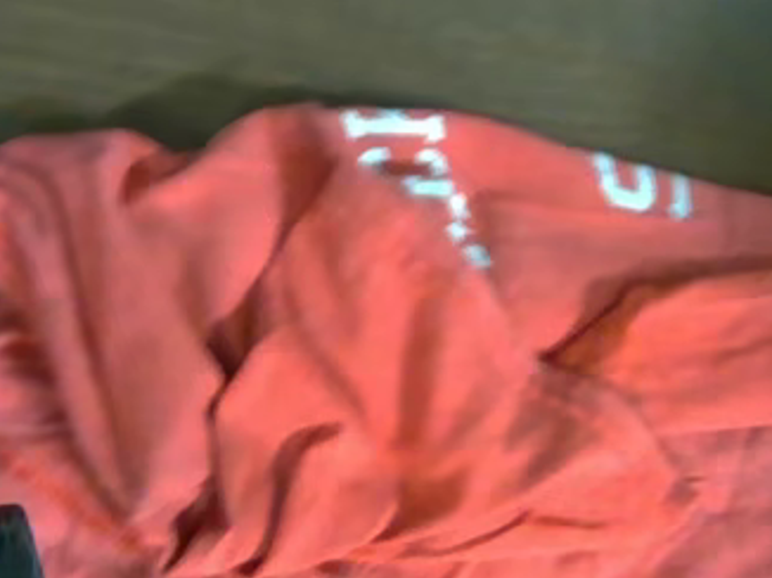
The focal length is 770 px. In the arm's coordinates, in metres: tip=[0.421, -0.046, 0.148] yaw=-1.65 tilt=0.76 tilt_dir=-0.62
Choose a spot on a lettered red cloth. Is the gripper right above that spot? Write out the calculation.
Lettered red cloth: at (406, 380)
Going straight down, the gripper lands at: (209, 471)
Gap right in the picture ≈ 0.065 m
Gap up in the picture ≈ 0.026 m
Picture right, in the arm's axes = (cos(yaw), sin(yaw)) = (cos(-1.65), sin(-1.65)) = (-0.079, -0.997)
Picture up, in the arm's axes = (-sin(yaw), cos(yaw)) = (0.997, -0.079)
Move = gap right × picture right + gap up × picture up = 0.065 × (-0.079, -0.997) + 0.026 × (0.997, -0.079) = (0.021, -0.067) m
Target = tip + move = (0.421, -0.046) + (0.021, -0.067) = (0.442, -0.113) m
Length of the move = √(0.021² + (-0.067)²) = 0.070 m
Lined up (within 0.02 m)? 0.070 ≥ 0.02, so no
